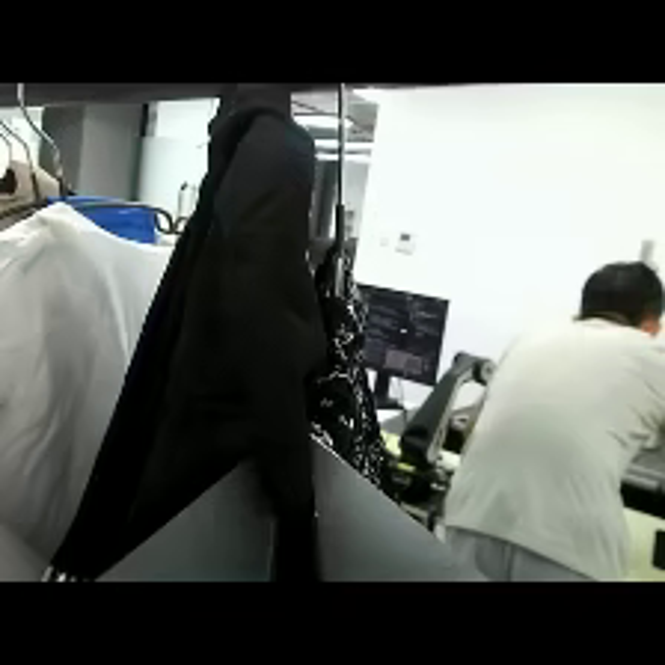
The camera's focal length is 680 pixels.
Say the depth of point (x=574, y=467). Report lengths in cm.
I'd estimate 141.1 cm.
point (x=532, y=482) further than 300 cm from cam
No.
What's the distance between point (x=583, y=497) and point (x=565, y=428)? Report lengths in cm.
That's roughly 14.3 cm.
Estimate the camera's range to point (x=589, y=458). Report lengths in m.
1.405 m or so.
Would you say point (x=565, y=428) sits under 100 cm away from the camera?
No.
